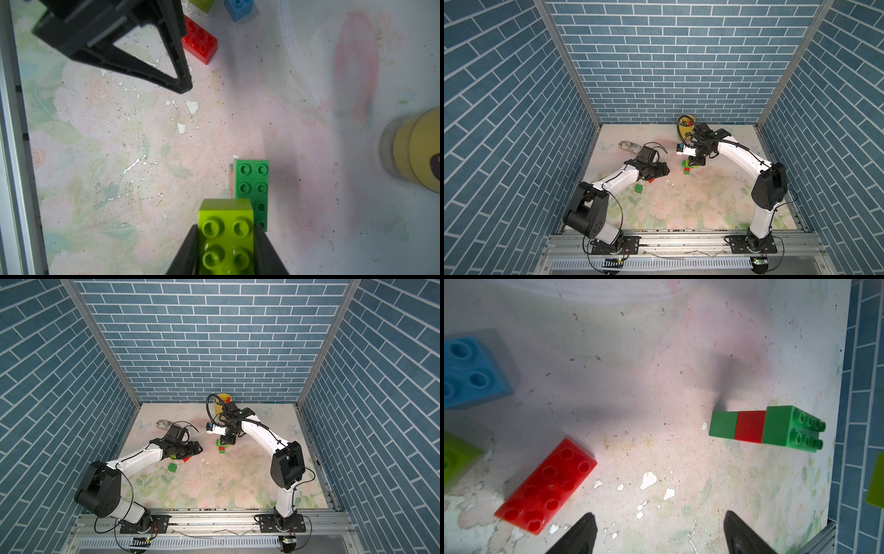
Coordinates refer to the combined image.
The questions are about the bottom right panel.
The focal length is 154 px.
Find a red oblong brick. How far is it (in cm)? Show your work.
Pixel: (546, 486)
Endpoints: (531, 474), (564, 503)
Span in the image = sqrt((564 - 531)**2 + (503 - 474)**2) = 44 px
Actual span ~ 3.1 cm
Distance = focal length * actual span / span in the image = 154 * 3.1 / 44 = 10.9 cm
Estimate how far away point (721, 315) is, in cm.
20.8
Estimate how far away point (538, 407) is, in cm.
12.3
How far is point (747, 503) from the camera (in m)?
0.267
